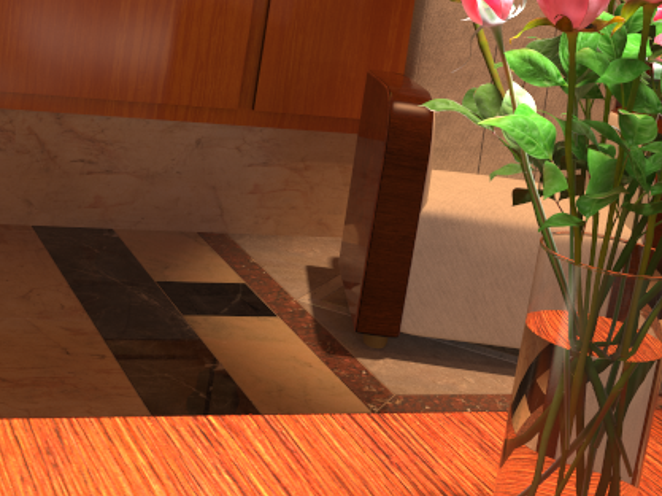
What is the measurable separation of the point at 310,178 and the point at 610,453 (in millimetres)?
2975

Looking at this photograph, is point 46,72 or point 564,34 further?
point 46,72

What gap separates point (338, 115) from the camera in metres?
4.04

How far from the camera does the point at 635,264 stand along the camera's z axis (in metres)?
1.24

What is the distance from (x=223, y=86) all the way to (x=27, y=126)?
0.55 metres

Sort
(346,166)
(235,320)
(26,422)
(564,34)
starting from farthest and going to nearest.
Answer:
1. (346,166)
2. (235,320)
3. (26,422)
4. (564,34)

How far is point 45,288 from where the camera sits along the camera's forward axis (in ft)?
11.0

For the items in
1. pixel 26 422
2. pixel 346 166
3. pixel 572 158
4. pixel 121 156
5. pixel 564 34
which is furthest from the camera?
pixel 346 166

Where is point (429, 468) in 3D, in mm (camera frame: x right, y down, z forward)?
(97, 215, 1431)

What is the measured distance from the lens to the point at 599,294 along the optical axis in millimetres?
1141

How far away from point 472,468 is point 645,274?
0.33m

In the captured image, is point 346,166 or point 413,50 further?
point 346,166

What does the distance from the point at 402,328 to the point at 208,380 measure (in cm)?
53

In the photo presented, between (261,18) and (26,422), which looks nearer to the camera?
(26,422)

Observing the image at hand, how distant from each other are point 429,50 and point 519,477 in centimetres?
246

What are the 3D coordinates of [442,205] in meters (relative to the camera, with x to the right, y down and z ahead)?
(0.25, -0.10, 3.25)

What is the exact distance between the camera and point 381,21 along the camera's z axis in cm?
400

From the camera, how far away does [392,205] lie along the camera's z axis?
10.5 ft

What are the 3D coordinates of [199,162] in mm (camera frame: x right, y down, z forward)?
(-372, -240, 3963)

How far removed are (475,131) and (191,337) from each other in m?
0.92

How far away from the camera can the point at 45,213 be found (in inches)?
151

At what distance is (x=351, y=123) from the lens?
4092 mm

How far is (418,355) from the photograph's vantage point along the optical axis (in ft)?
11.0
